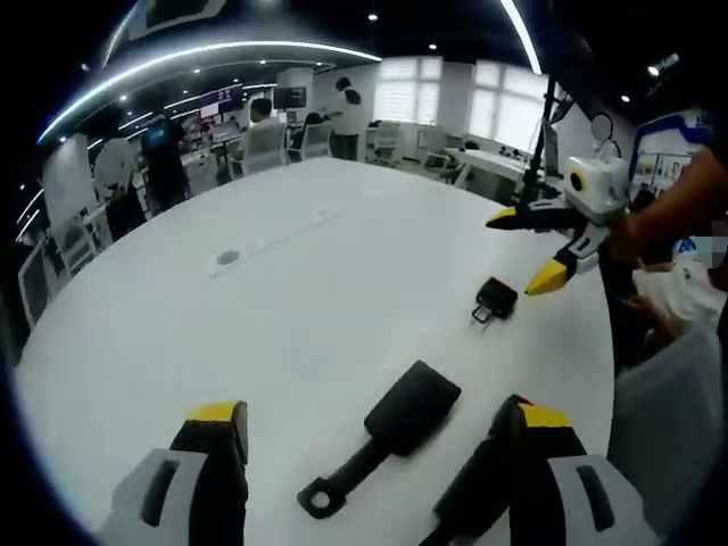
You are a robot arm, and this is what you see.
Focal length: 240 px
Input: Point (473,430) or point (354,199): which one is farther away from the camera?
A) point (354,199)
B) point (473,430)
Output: A) point (354,199)
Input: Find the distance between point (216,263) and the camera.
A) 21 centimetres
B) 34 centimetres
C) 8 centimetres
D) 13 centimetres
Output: B) 34 centimetres
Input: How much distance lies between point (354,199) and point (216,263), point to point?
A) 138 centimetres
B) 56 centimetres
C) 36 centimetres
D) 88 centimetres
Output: C) 36 centimetres
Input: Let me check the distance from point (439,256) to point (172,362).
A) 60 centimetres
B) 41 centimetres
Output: B) 41 centimetres
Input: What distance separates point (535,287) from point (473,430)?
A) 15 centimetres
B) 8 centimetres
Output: A) 15 centimetres
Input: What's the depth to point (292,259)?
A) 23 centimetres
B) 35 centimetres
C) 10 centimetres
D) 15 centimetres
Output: B) 35 centimetres
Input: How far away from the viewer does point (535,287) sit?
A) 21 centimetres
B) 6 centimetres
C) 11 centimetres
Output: A) 21 centimetres
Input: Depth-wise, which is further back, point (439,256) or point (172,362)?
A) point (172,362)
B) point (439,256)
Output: B) point (439,256)
